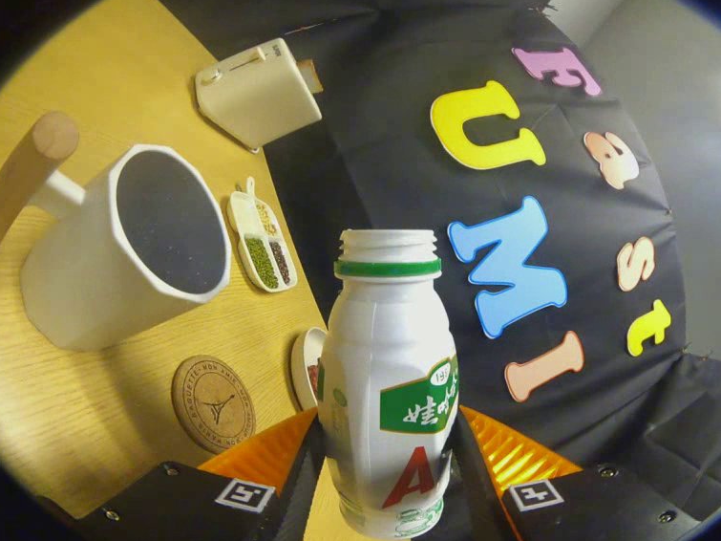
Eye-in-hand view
Weighing the spot at (536,188) against the spot at (264,135) for camera distance, the nearer is the spot at (264,135).
Relative to the camera, the spot at (660,322) sits at a depth of 78.8 cm.
The depth of the spot at (647,242) minus the depth of the spot at (409,402) comes out to 70.2 cm.
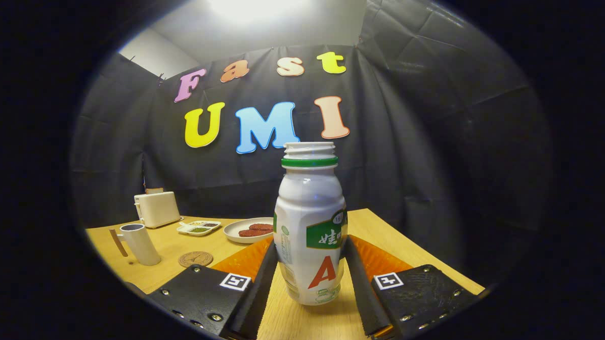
Weighing the spot at (430,173) against the spot at (246,159) for camera distance, the nearer is the spot at (430,173).
Relative to the camera, the spot at (303,48) sits at a depth of 97.6 cm.
